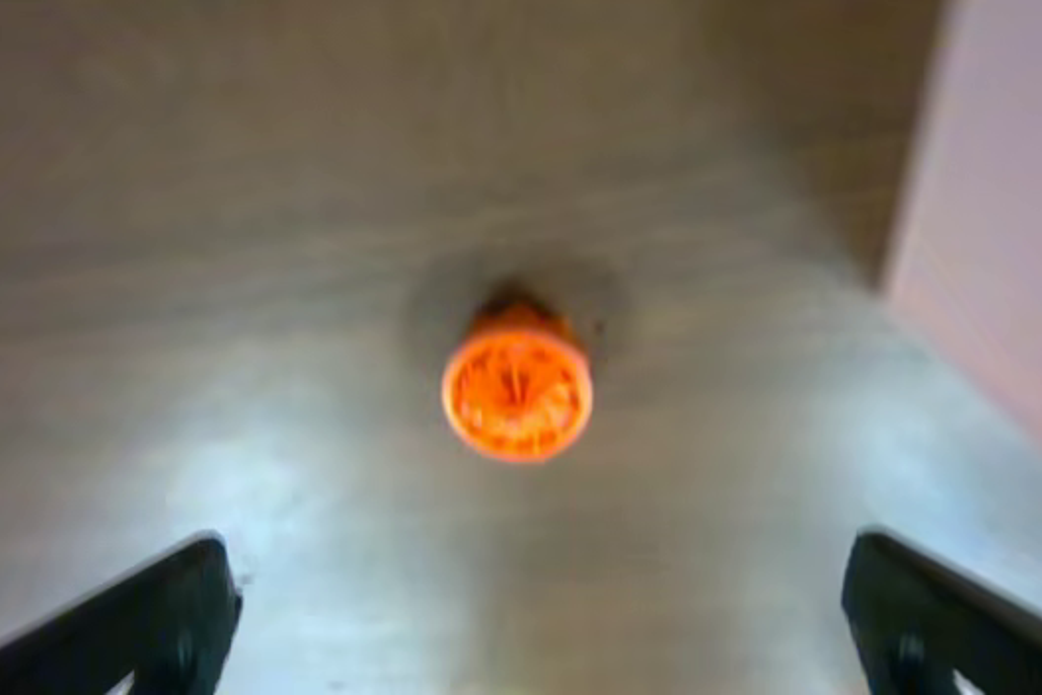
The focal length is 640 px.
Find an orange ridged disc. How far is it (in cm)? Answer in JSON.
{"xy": [516, 376], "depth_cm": 21.6}
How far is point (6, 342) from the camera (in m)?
0.247
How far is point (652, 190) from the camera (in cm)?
21.1
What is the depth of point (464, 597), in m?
0.305
